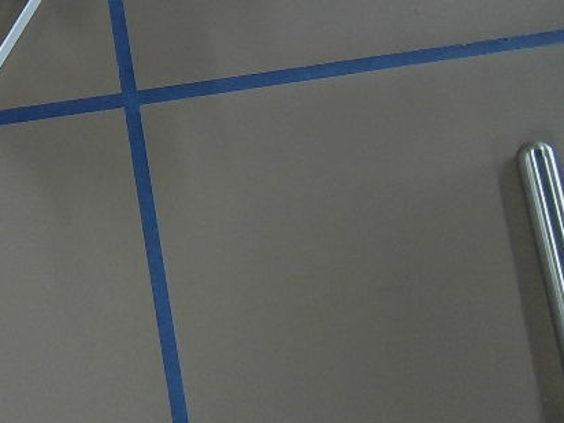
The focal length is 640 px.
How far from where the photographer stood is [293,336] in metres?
0.42

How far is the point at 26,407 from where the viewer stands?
394 mm

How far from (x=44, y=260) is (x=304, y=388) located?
187mm

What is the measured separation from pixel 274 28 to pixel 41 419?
297mm

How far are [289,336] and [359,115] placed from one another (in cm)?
15.6

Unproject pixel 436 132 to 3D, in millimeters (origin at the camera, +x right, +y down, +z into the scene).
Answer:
(106, -55, 446)

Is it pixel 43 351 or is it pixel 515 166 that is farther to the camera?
pixel 515 166

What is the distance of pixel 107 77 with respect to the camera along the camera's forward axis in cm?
41.5

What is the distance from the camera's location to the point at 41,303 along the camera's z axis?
0.40 meters

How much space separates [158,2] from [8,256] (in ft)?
0.64

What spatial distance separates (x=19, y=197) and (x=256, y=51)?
18.5cm

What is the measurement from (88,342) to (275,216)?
145 millimetres

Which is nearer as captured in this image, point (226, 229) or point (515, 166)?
point (226, 229)

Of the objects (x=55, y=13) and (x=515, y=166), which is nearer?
(x=55, y=13)

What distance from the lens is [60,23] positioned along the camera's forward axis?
0.41 metres

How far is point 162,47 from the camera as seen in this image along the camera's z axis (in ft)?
1.38

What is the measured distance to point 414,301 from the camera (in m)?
0.44

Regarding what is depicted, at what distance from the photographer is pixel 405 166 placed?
44.1 centimetres

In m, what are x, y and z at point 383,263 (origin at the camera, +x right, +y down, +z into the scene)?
(0.068, 0.035, 0.434)

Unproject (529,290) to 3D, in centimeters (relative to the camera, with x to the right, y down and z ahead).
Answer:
(16.7, 5.3, 44.8)

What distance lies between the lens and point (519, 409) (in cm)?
44.1
